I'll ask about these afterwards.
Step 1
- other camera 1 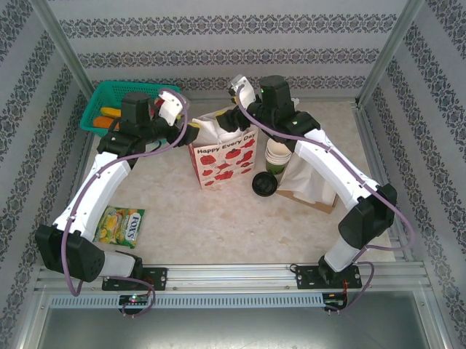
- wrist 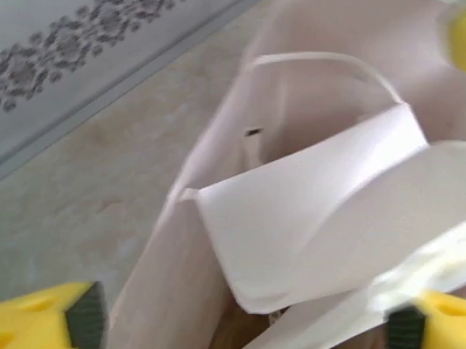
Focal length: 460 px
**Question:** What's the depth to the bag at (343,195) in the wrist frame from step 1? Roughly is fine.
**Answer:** 17 cm

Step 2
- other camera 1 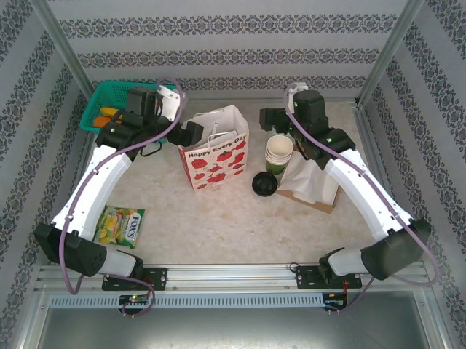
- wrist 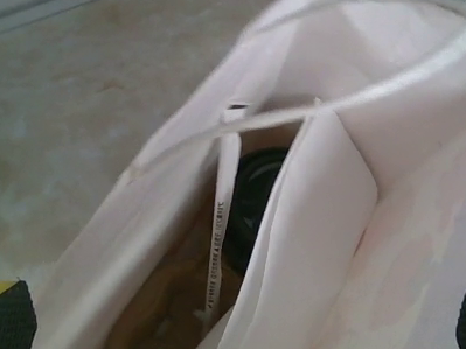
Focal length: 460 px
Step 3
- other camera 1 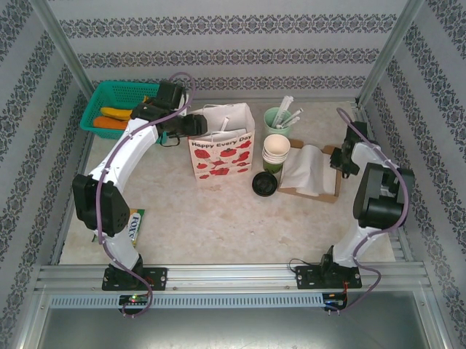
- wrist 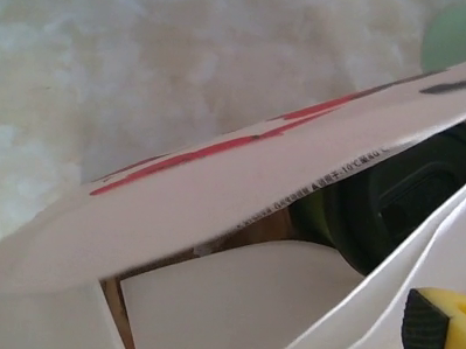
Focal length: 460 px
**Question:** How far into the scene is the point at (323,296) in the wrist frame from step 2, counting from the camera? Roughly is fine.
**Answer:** 28 cm

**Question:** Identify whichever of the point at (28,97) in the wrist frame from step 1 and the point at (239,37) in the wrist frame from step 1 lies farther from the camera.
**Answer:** The point at (239,37) in the wrist frame from step 1

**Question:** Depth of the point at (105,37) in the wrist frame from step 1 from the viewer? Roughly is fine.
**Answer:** 55 cm

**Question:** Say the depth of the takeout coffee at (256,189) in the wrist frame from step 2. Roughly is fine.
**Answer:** 32 cm

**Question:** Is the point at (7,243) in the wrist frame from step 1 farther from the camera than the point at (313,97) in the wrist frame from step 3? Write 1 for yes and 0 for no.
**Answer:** 1

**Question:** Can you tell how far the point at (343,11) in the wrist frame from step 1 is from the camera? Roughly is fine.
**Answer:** 22 cm

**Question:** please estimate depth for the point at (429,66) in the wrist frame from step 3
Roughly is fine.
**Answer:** 36 cm

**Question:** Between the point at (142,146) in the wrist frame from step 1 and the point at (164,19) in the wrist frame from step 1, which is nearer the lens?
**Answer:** The point at (142,146) in the wrist frame from step 1

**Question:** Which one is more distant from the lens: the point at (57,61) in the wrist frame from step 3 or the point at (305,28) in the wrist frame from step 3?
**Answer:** The point at (305,28) in the wrist frame from step 3

